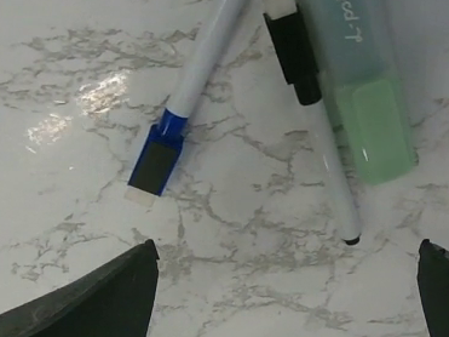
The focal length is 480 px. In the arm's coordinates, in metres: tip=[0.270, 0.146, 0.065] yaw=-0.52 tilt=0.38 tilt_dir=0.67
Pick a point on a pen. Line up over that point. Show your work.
Pen: pixel (285, 20)
Going straight down, the gripper lands at: (267, 177)
Offset right in the picture ≈ 0.006 m
Offset up in the picture ≈ 0.064 m
Picture right, in the arm's axes = (cos(yaw), sin(yaw)) = (cos(-0.52), sin(-0.52)) = (0.868, -0.497)
Picture up, in the arm's axes = (-sin(yaw), cos(yaw)) = (0.497, 0.868)
Move = offset right · picture right + offset up · picture up = 0.006 · (0.868, -0.497) + 0.064 · (0.497, 0.868) = (0.037, 0.053) m
Target = tip + move = (0.270, 0.146) + (0.037, 0.053) = (0.307, 0.199) m
Length of the move = √(0.037² + 0.053²) = 0.065 m
Lined up before moving (within 0.02 m)? 0.065 ≥ 0.02, so no
